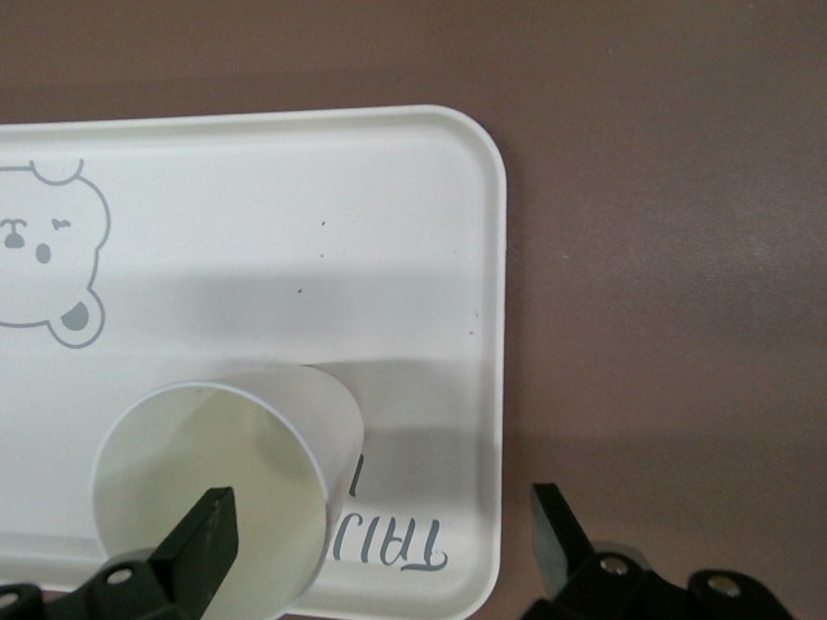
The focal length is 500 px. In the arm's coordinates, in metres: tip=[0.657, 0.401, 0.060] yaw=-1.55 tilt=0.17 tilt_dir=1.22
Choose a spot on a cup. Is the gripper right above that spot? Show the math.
Cup: pixel (274, 433)
Spot straight below the gripper: (412, 439)
Offset right in the image ≈ -0.064 m
Offset up in the image ≈ 0.001 m
Image right, in the arm's axes = (cos(yaw), sin(yaw)) = (cos(-1.55), sin(-1.55)) = (0.021, -1.000)
Image up, in the arm's axes = (-sin(yaw), cos(yaw)) = (1.000, 0.021)
Move = offset right × image right + offset up × image up = -0.064 × (0.021, -1.000) + 0.001 × (1.000, 0.021) = (0.000, 0.064) m
New position = tip + move = (0.657, 0.401) + (0.000, 0.064) = (0.657, 0.465) m
Distance to move = √(0.000² + 0.064²) = 0.064 m
Lined up (within 0.02 m)? 0.064 ≥ 0.02, so no
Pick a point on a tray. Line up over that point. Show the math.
Tray: pixel (213, 246)
Spot straight below the gripper: (412, 439)
Offset right in the image ≈ -0.091 m
Offset up in the image ≈ 0.087 m
Image right, in the arm's axes = (cos(yaw), sin(yaw)) = (cos(-1.55), sin(-1.55)) = (0.021, -1.000)
Image up, in the arm's axes = (-sin(yaw), cos(yaw)) = (1.000, 0.021)
Move = offset right × image right + offset up × image up = -0.091 × (0.021, -1.000) + 0.087 × (1.000, 0.021) = (0.085, 0.093) m
New position = tip + move = (0.657, 0.401) + (0.085, 0.093) = (0.742, 0.494) m
Distance to move = √(0.085² + 0.093²) = 0.126 m
Lined up before moving (within 0.02 m)? 0.126 ≥ 0.02, so no
